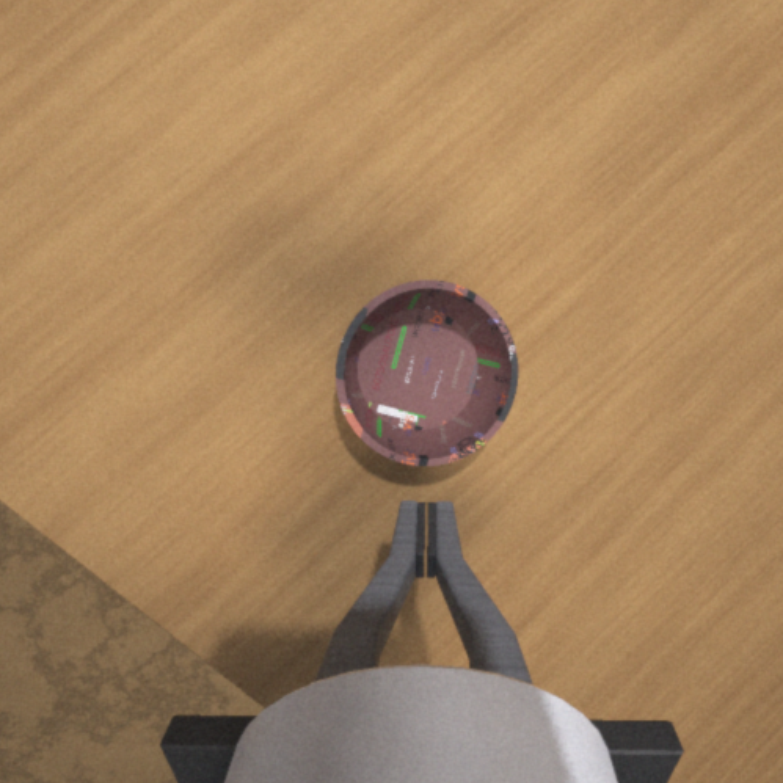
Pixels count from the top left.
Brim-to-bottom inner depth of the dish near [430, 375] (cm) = 2.6
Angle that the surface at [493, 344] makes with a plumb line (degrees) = 13
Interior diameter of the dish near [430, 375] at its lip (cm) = 7.1
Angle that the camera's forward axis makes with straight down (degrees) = 10
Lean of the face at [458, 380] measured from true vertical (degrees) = 90
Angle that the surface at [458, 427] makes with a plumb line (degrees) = 20
